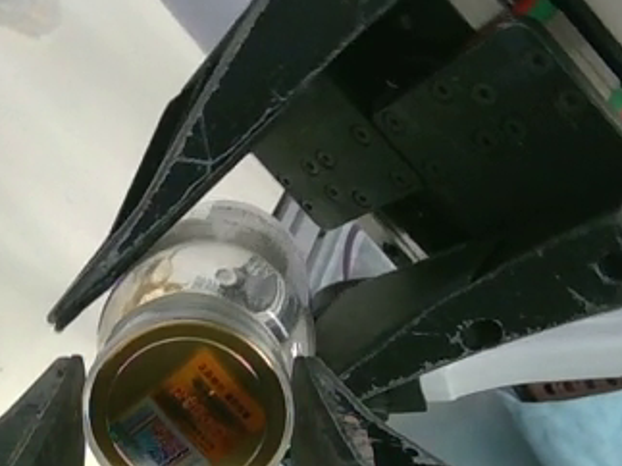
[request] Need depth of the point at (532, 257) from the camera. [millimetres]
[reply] about 157 mm
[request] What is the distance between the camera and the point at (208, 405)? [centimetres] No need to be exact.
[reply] about 13 cm
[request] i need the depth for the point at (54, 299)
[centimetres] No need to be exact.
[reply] about 44 cm
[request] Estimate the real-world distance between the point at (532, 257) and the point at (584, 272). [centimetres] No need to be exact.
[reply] about 1 cm
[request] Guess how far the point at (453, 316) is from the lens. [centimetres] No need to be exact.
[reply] about 17 cm
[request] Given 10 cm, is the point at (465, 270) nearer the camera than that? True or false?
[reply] false
